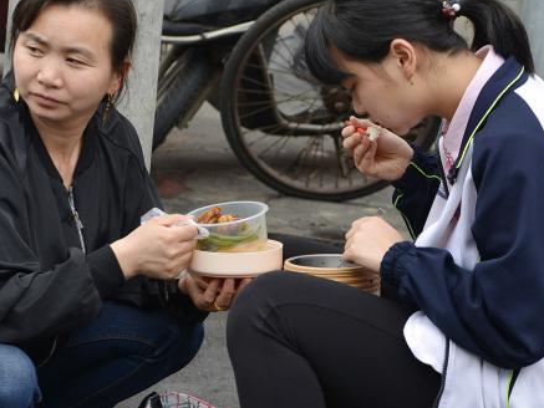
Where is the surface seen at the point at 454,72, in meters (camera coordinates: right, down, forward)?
(0.36, -0.26, 2.74)

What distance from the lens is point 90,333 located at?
3130 millimetres

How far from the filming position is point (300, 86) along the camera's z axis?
6508 mm

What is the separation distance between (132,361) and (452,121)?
959mm

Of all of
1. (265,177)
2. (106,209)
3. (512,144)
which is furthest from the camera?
(265,177)

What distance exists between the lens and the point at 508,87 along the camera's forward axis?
2.68 metres

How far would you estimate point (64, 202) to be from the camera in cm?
308

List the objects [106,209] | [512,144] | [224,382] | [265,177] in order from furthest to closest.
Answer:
[265,177], [224,382], [106,209], [512,144]

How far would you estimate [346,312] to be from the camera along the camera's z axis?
2.72 m

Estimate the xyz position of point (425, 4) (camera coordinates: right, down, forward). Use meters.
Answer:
(0.30, -0.39, 2.72)

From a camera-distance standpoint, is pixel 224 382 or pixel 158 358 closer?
pixel 158 358

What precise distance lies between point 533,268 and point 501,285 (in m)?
0.07

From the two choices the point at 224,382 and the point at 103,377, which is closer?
the point at 103,377

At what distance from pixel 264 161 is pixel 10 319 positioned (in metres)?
3.89

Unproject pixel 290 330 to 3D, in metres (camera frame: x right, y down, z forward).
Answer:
(0.04, 0.25, 2.70)

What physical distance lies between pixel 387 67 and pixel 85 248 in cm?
82

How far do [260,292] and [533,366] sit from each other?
55cm

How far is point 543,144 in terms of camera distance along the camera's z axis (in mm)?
2566

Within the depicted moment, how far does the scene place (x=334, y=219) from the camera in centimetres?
616

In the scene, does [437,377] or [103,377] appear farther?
[103,377]

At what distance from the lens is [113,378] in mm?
3210

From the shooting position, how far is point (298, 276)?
2759 millimetres

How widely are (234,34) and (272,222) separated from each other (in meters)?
0.91
